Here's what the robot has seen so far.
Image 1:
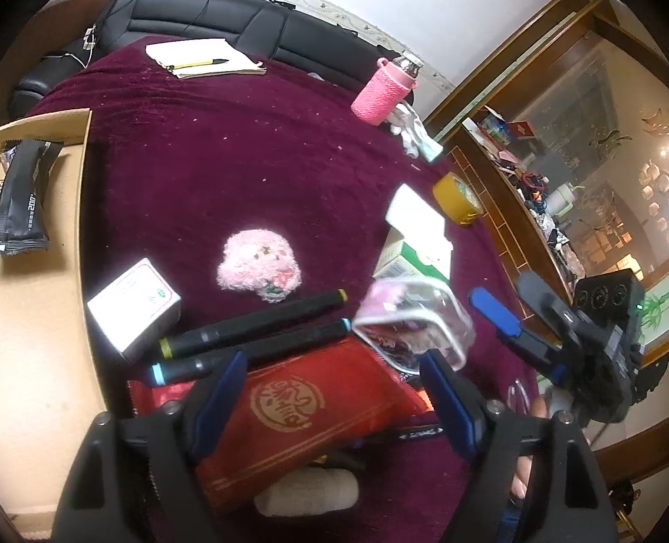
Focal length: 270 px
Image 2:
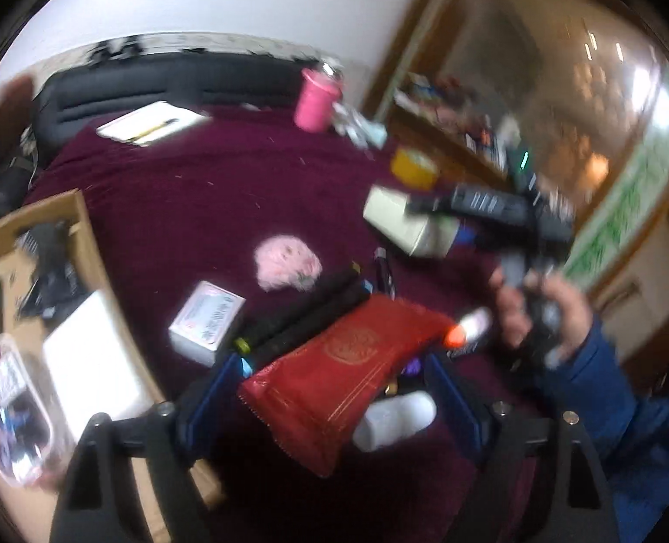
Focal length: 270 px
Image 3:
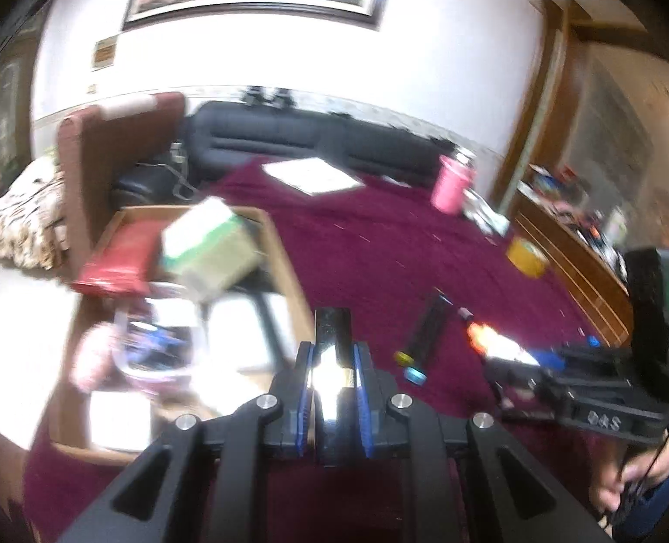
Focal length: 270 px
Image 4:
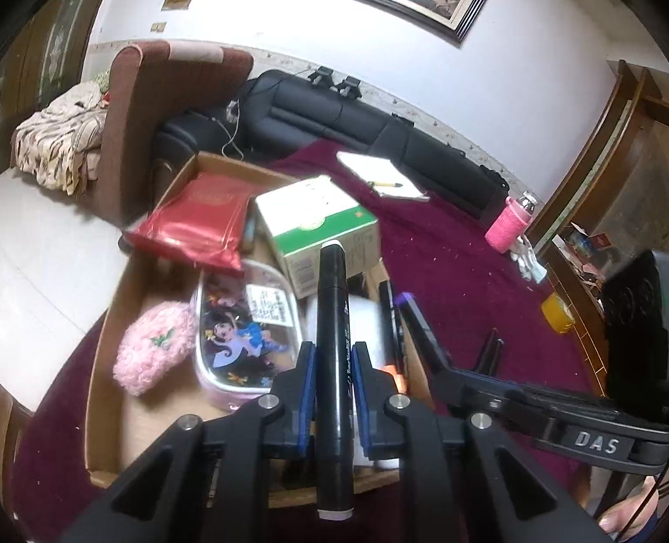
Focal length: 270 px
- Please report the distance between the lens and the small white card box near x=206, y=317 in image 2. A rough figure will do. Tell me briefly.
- That's 157 mm.
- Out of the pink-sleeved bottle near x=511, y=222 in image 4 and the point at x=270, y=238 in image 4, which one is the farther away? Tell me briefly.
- Looks like the pink-sleeved bottle near x=511, y=222 in image 4.
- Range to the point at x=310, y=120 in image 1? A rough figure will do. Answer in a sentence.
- The camera is 383 mm from the point at x=310, y=120 in image 1.
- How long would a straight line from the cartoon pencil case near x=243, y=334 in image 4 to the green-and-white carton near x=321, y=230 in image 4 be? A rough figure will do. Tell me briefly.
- Approximately 86 mm.
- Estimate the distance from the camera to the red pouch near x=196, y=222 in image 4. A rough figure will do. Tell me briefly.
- Approximately 161 mm.
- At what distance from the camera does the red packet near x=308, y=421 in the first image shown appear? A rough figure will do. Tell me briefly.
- 118 mm.
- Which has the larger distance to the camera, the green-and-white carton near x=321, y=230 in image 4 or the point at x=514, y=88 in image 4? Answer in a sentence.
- The point at x=514, y=88 in image 4 is the more distant one.
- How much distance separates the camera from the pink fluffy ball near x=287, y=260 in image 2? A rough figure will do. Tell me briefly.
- The depth is 236 mm.
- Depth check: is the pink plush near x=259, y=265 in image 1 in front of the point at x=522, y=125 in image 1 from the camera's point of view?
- yes
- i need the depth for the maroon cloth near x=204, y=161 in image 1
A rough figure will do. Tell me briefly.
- Close to 226 mm.
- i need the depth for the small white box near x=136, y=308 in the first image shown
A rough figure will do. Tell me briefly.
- Approximately 107 mm.
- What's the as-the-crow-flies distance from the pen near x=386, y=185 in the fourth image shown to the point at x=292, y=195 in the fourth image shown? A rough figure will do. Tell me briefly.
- Roughly 403 mm.
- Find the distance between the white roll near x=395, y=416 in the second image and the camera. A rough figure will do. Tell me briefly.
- Its depth is about 164 mm.
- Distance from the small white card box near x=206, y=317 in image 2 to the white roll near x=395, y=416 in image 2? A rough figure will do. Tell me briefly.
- Looks like 145 mm.
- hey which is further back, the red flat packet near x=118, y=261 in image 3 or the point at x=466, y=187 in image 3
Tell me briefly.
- That would be the point at x=466, y=187 in image 3.
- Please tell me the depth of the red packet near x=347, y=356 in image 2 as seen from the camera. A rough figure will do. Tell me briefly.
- Approximately 167 mm.
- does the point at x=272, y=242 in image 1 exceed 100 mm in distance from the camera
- yes
